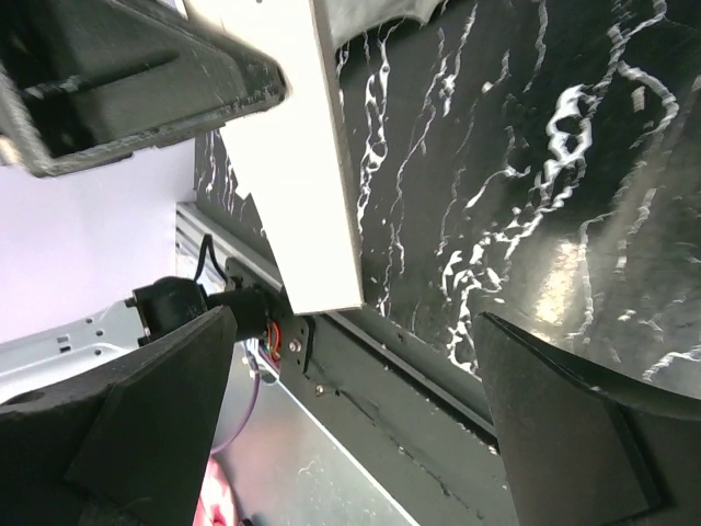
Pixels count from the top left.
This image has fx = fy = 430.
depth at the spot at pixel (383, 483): 40cm
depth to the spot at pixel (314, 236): 18cm
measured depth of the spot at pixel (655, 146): 21cm
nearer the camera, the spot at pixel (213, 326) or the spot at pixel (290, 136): the spot at pixel (213, 326)
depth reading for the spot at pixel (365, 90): 36cm
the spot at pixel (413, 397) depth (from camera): 37cm
